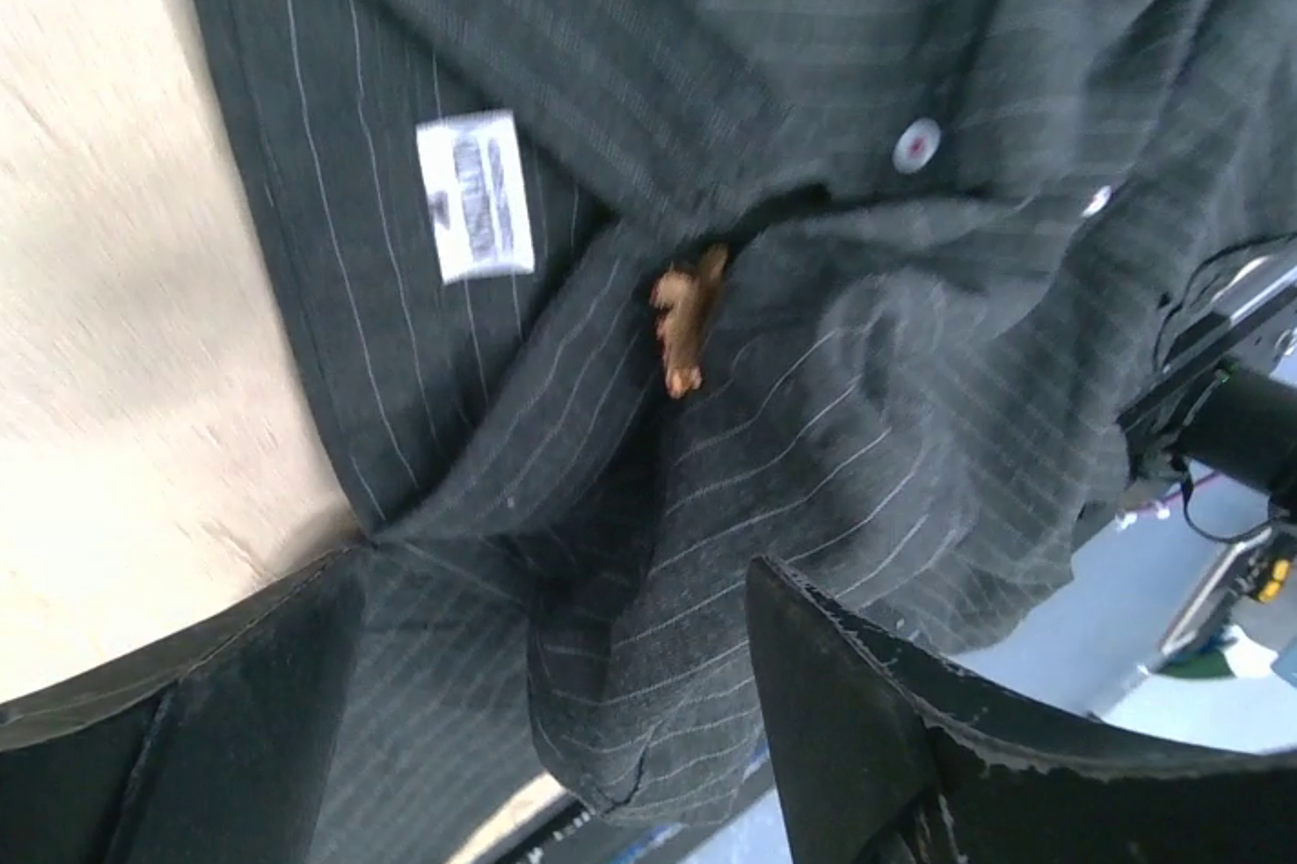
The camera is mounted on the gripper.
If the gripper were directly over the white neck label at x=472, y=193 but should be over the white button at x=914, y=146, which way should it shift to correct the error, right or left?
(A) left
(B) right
(B)
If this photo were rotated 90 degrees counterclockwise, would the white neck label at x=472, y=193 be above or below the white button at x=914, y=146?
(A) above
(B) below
(B)
